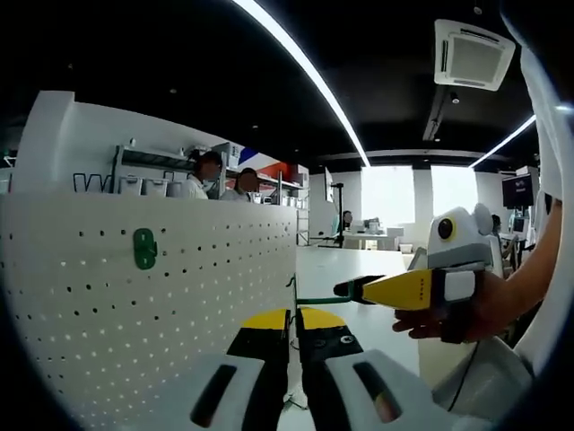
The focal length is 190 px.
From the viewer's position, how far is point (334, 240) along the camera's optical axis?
7.210 ft

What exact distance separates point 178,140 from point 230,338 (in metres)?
3.02

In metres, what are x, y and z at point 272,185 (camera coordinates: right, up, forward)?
(-0.353, 0.667, 3.696)

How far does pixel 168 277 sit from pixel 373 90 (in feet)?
10.89

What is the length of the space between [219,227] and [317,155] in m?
5.09

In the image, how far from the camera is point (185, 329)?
193mm

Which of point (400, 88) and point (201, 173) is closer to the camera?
point (201, 173)

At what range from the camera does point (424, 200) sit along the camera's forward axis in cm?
451.4

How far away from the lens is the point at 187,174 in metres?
2.70

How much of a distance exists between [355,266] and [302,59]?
1886 millimetres

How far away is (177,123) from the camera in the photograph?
2.31 meters

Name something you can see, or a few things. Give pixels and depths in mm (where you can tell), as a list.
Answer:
- desk (345, 270): 1150 mm
- mounted green hook (143, 249): 156 mm
- pegboard (135, 313)

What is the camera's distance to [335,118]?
3.21m

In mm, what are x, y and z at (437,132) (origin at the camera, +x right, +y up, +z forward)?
(3394, 2001, 3044)

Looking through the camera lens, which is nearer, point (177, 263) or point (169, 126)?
point (177, 263)

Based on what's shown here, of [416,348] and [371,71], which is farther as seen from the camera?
[371,71]

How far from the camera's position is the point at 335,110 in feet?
7.65

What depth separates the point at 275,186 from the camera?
3718 millimetres
